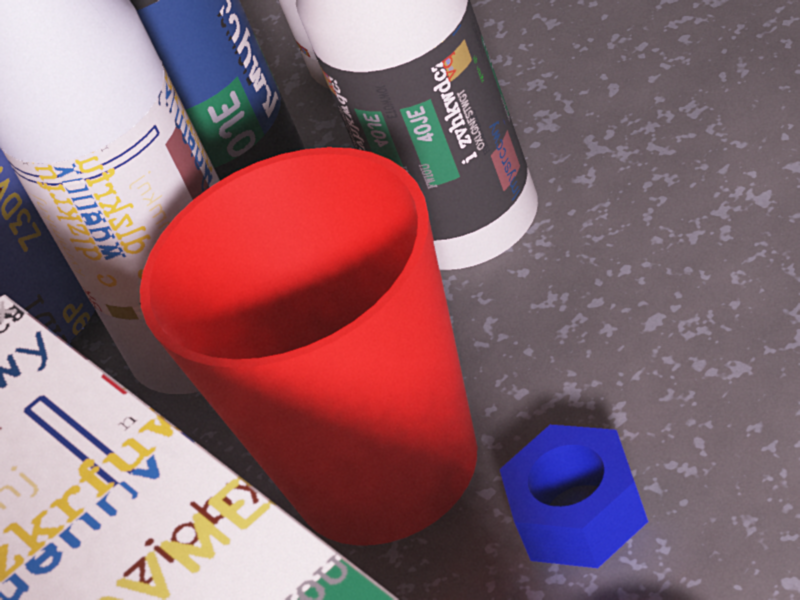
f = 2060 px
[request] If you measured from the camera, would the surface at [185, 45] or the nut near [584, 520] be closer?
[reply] The nut near [584, 520]
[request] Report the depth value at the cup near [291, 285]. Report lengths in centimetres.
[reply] 67.2 centimeters
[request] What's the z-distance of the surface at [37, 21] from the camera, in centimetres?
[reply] 63.4 centimeters
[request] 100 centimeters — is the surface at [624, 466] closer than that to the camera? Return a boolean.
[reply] True
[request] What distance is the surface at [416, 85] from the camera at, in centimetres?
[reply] 68.3 centimeters
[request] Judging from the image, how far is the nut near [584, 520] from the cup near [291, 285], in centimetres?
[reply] 12.7 centimeters
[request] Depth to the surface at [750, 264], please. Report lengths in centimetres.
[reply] 69.9 centimeters
